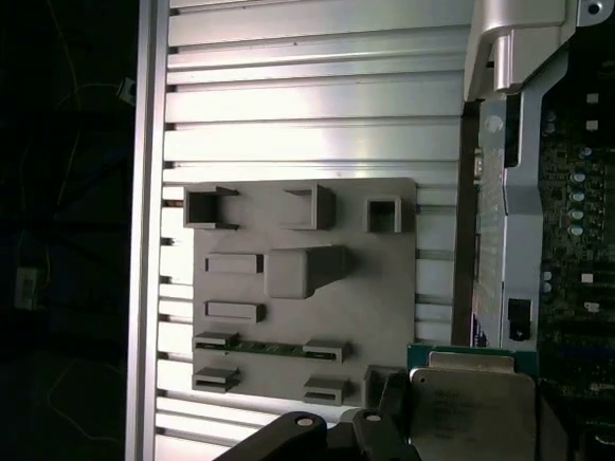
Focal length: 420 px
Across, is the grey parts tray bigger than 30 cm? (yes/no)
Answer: No
